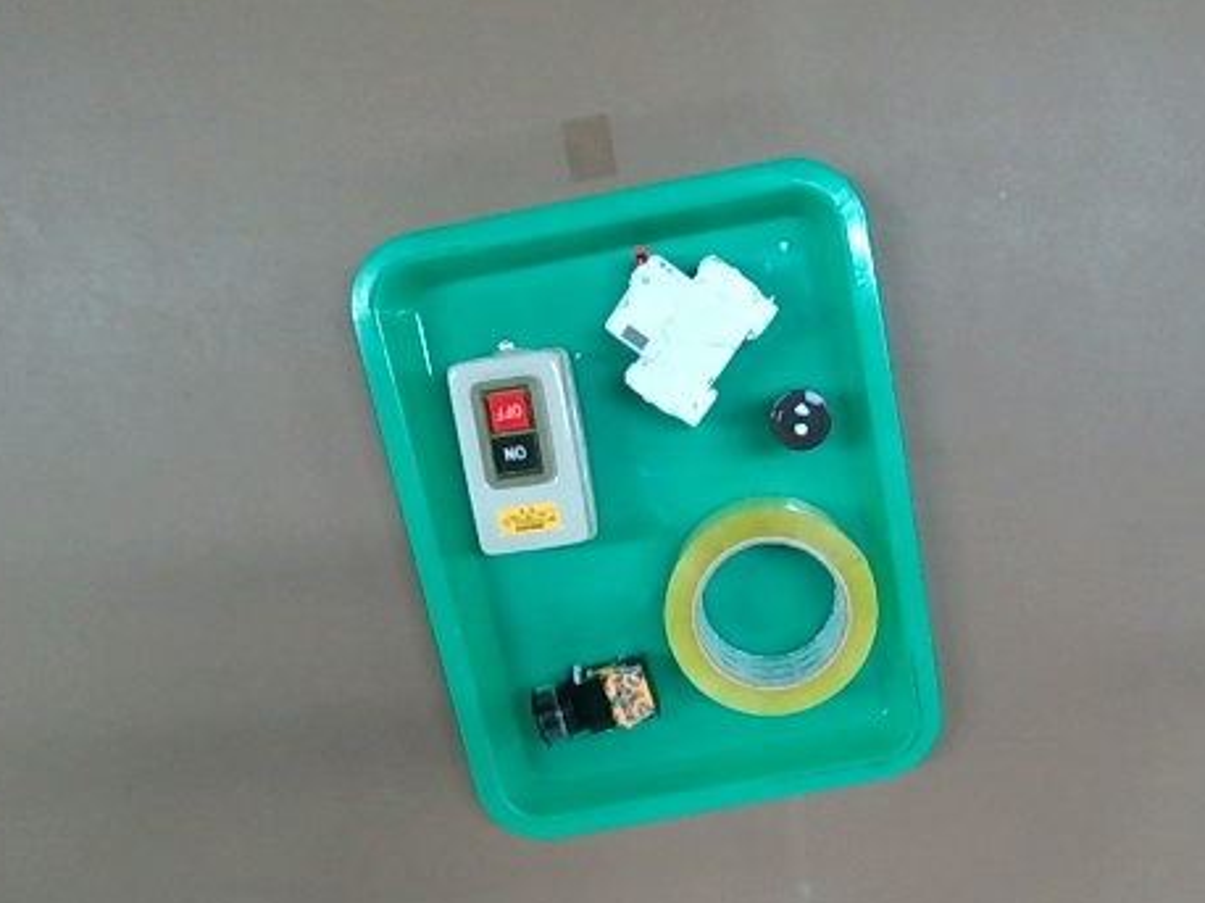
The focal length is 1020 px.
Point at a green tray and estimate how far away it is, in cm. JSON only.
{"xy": [538, 277], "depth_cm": 53.6}
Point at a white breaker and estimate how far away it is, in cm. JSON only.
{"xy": [677, 319], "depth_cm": 50.9}
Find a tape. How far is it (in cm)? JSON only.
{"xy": [769, 685], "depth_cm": 54.5}
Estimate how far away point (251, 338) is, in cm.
54.0
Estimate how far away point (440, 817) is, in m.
0.606
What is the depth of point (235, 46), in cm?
50.7
